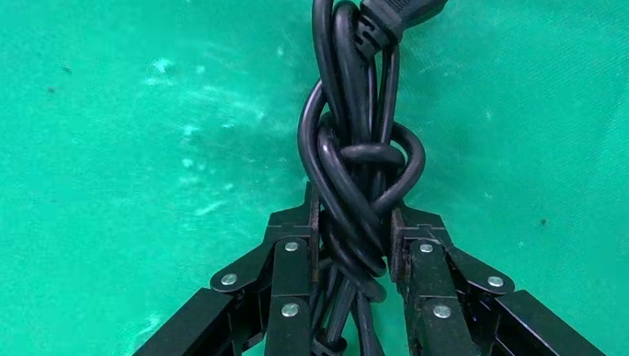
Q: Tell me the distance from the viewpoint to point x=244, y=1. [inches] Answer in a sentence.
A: Point x=244, y=1 sits 6.6 in from the camera.
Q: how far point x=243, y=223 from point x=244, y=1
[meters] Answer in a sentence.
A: The 3D distance between point x=243, y=223 and point x=244, y=1 comes to 0.096 m.
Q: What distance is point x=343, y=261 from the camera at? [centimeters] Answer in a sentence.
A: Looking through the camera, point x=343, y=261 is about 14.5 cm away.
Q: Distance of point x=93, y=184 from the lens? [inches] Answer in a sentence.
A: The range from the camera to point x=93, y=184 is 7.2 in.
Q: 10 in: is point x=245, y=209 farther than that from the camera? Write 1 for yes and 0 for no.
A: 0
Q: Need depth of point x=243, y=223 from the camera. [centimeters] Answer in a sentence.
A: From the lens, point x=243, y=223 is about 18.8 cm away.
